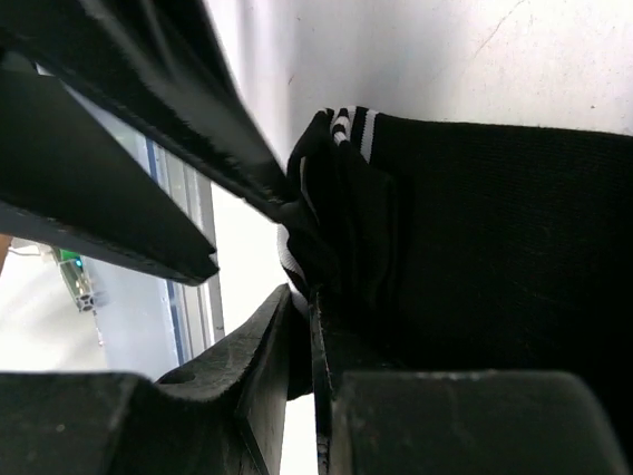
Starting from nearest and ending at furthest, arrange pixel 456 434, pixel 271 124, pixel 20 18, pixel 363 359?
pixel 456 434 < pixel 20 18 < pixel 363 359 < pixel 271 124

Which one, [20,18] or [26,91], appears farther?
[26,91]

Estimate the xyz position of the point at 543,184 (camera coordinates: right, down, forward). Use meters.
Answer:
(0.047, -0.011, 0.090)

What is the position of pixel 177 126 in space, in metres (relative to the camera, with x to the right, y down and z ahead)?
(-0.025, -0.020, 0.079)

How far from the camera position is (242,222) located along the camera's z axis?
0.213 meters

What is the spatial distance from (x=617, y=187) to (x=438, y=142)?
0.135ft

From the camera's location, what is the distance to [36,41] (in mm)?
63

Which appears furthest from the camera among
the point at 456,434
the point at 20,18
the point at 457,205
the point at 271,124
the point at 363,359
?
the point at 271,124

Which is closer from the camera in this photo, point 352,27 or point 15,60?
point 15,60

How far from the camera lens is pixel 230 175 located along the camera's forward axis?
0.089 metres

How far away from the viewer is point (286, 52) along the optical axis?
0.503 ft

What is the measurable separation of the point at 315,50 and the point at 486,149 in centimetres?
7.0

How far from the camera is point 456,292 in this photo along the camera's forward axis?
112 millimetres

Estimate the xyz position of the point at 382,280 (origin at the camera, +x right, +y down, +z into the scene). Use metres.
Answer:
(0.019, 0.012, 0.127)

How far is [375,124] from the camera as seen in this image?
0.124 metres

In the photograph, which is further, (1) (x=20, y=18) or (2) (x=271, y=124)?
(2) (x=271, y=124)

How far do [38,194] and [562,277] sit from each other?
105 mm

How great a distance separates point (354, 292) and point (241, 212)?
0.094 m

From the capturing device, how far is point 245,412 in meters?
0.077

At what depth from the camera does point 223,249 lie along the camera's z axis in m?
0.239

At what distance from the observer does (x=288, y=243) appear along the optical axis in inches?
5.39

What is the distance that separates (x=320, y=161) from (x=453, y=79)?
4.8 centimetres
